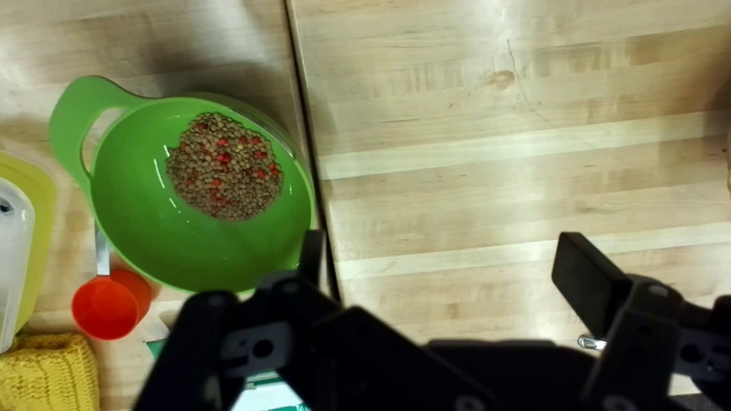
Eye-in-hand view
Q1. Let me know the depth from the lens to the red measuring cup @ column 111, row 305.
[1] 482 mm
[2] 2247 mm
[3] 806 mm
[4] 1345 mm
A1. [1] 482 mm

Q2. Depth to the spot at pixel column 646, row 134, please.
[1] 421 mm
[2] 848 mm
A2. [1] 421 mm

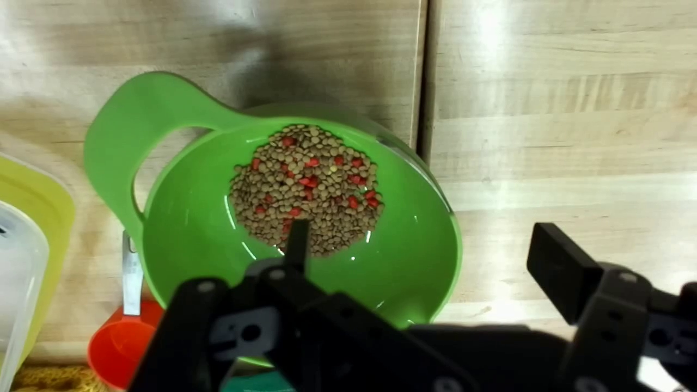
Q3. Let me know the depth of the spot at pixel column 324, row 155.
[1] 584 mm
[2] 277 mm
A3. [2] 277 mm

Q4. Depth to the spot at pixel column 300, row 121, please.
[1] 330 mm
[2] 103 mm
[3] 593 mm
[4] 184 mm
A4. [4] 184 mm

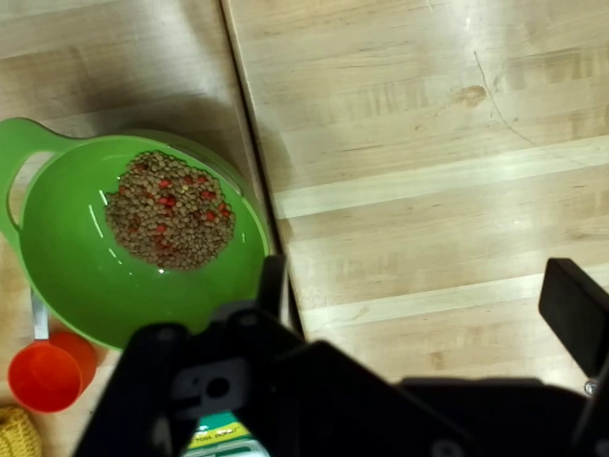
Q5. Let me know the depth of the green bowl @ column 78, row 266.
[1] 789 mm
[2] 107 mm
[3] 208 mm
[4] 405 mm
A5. [4] 405 mm

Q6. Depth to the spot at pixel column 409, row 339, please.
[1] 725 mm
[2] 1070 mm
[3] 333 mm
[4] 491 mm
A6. [4] 491 mm

